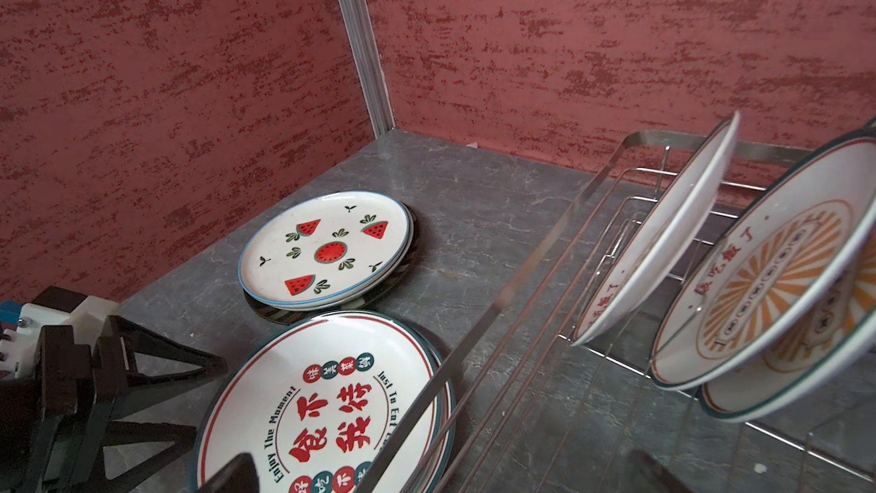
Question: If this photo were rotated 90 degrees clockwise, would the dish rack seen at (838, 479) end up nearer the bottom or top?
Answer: Bottom

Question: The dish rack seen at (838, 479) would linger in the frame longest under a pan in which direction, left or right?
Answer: Right

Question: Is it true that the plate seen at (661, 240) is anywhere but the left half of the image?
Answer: Yes

